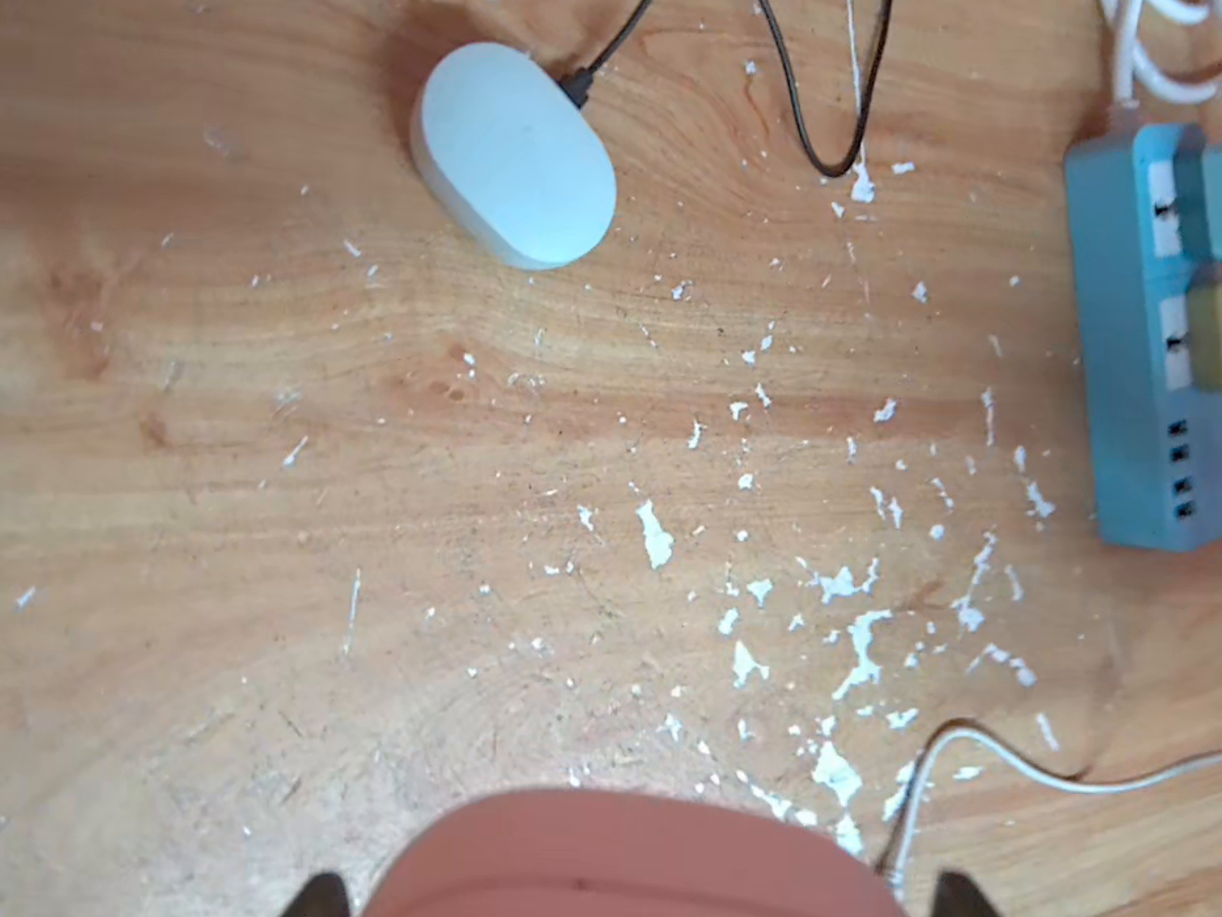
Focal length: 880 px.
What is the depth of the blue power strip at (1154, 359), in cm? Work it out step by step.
Actual span ~ 15.3 cm
Opposite edges: (1133, 134), (1173, 550)
Span in pixels = sqrt((1173 - 1133)**2 + (550 - 134)**2) = 418 px
Depth = focal length * actual span / span in pixels = 880 * 15.3 / 418 = 32.2 cm
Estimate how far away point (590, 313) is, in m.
0.27
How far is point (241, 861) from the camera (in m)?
0.23
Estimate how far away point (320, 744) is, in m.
0.24
